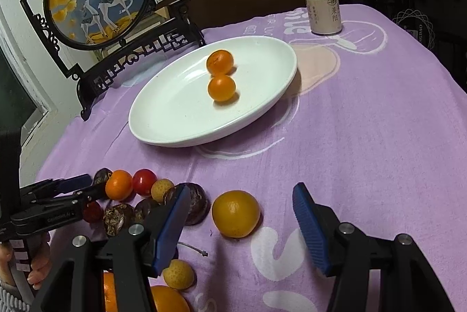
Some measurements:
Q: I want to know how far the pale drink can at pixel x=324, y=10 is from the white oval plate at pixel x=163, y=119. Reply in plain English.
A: About 33.3 cm apart.
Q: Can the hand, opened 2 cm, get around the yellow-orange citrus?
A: nope
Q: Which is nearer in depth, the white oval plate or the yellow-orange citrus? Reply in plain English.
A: That's the yellow-orange citrus.
